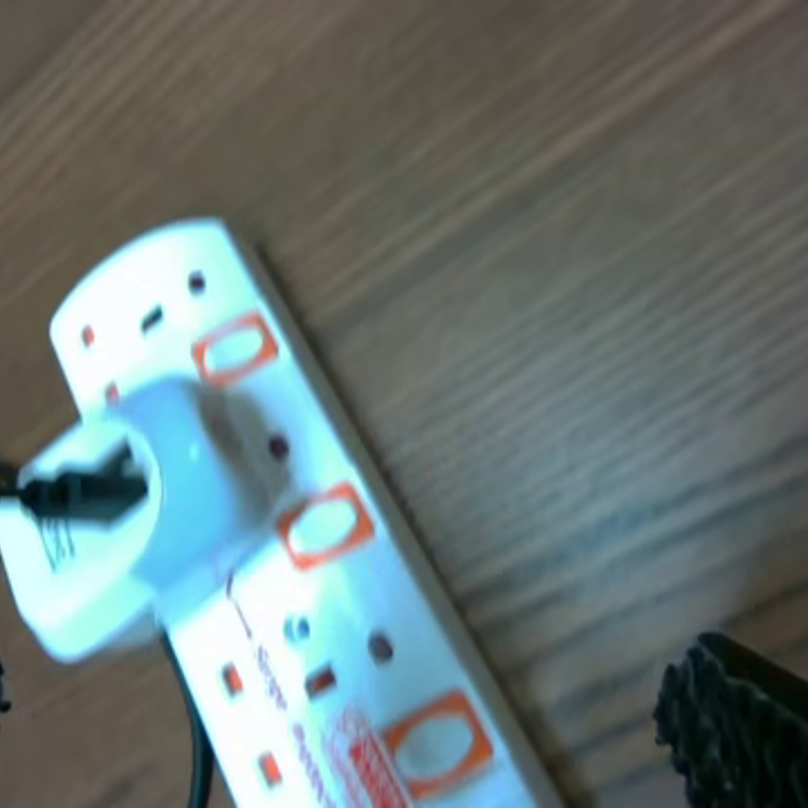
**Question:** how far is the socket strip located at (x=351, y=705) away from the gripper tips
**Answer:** Roughly 78 millimeters

